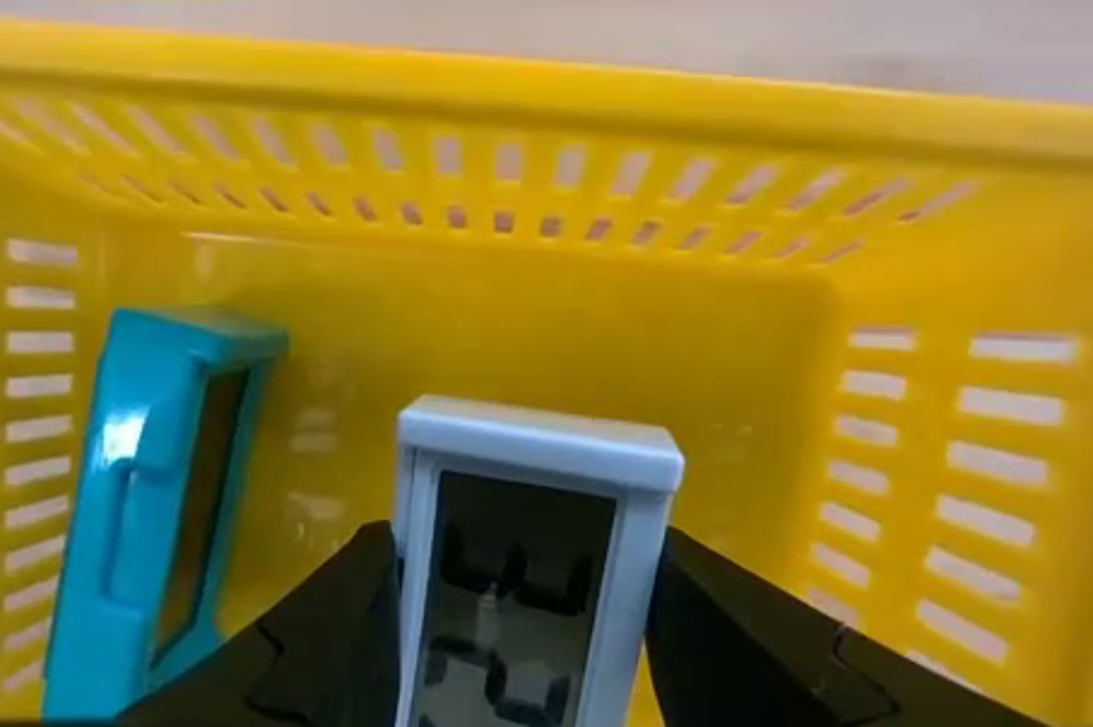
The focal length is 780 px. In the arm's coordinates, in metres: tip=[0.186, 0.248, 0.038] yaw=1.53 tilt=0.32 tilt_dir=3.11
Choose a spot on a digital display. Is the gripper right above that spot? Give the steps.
Digital display: pixel (538, 636)
Where the gripper would land: (521, 576)
Gap right in the picture: about 0.001 m
Gap up in the picture: about -0.006 m
Picture right, in the arm's axes = (cos(yaw), sin(yaw)) = (cos(1.53), sin(1.53)) = (0.041, 0.999)
Picture up, in the arm's axes = (-sin(yaw), cos(yaw)) = (-0.999, 0.041)
Move = gap right * picture right + gap up * picture up = 0.001 * (0.041, 0.999) + (-0.006) * (-0.999, 0.041) = (0.006, 0.001) m
New position = tip + move = (0.186, 0.248) + (0.006, 0.001) = (0.192, 0.249) m
Length of the move = sqrt(0.006^2 + 0.001^2) = 0.006 m
Lined up (within 0.02 m)? 0.006 < 0.02, so yes
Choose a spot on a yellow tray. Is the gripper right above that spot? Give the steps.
Yellow tray: pixel (398, 169)
Where the gripper would land: (521, 576)
Gap right in the picture: about -0.016 m
Gap up in the picture: about 0.052 m
Picture right, in the arm's axes = (cos(yaw), sin(yaw)) = (cos(1.53), sin(1.53)) = (0.041, 0.999)
Picture up, in the arm's axes = (-sin(yaw), cos(yaw)) = (-0.999, 0.041)
Move = gap right * picture right + gap up * picture up = -0.016 * (0.041, 0.999) + 0.052 * (-0.999, 0.041) = (-0.053, -0.014) m
New position = tip + move = (0.186, 0.248) + (-0.053, -0.014) = (0.133, 0.234) m
Length of the move = sqrt((-0.053)^2 + (-0.014)^2) = 0.055 m
Lined up (within 0.02 m)? 0.055 >= 0.02, so no
